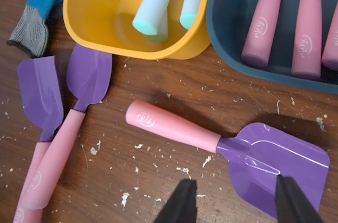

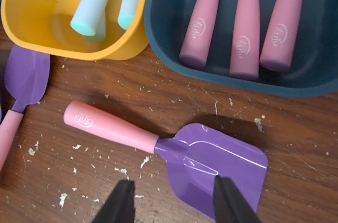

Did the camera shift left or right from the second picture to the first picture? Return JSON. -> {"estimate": "left"}
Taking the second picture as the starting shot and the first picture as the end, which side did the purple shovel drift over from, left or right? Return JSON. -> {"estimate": "left"}
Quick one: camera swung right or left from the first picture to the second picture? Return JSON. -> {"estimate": "right"}
